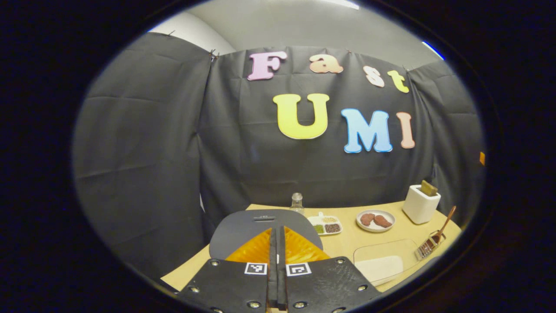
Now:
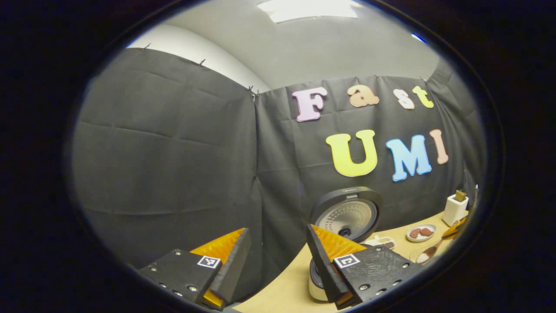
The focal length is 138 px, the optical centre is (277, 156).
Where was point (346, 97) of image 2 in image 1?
[307, 63]
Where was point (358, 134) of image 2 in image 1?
[309, 96]
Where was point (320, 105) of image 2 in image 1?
[276, 66]
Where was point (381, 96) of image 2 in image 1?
[347, 68]
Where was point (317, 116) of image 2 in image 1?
[269, 76]
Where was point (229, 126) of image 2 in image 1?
[176, 83]
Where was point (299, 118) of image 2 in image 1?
[250, 77]
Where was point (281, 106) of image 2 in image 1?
[235, 66]
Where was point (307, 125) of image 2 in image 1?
[257, 84]
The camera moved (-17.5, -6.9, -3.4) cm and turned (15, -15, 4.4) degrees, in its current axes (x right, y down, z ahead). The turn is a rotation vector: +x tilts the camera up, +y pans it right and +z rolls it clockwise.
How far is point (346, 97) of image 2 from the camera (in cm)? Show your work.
Match in image 1: (307, 63)
Lens distortion: too large to triangulate
Estimated depth ~ 98.9 cm
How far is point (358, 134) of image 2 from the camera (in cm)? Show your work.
Match in image 1: (309, 96)
Lens distortion: too large to triangulate
Estimated depth ~ 87.5 cm
